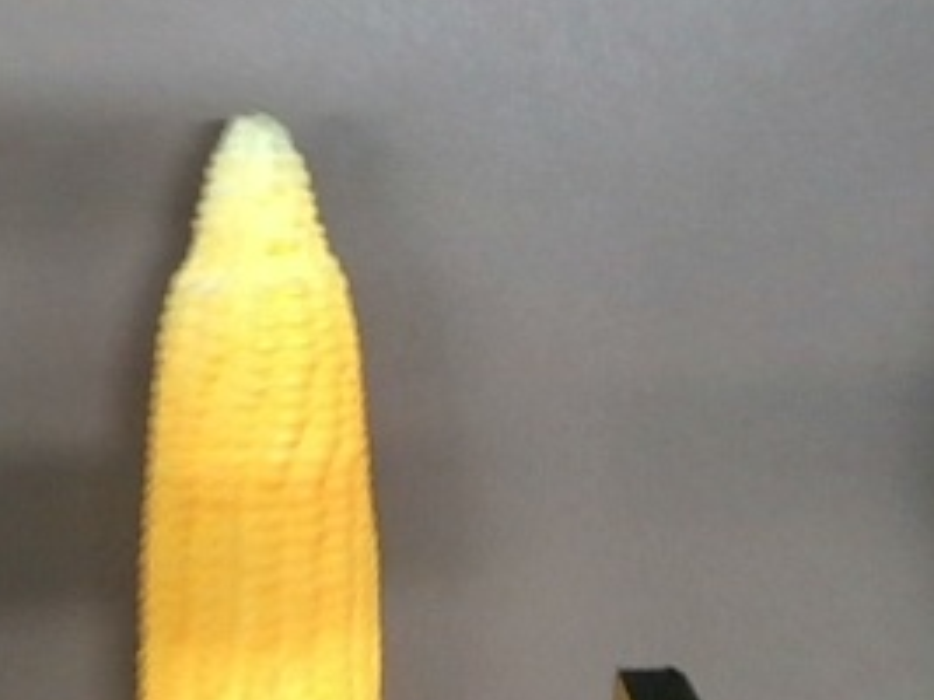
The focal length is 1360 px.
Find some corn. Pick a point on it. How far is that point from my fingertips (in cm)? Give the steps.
Where the fingertips would meet: pixel (220, 694), depth ~ 16.4 cm
Corn: pixel (257, 579), depth ~ 24.8 cm
Forward = object depth - fingertip depth = 24.8 - 16.4 = 8.4 cm
Right of the fingertips ~ 0.1 cm
Down from the fingertips ~ 0.9 cm
Straight-line distance = sqrt(forward**2 + right**2 + down**2) = sqrt(8.4**2 + 0.1**2 + 0.9**2) = 8.4 cm
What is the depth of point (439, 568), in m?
0.301
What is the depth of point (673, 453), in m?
0.301
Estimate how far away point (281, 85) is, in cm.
28.7
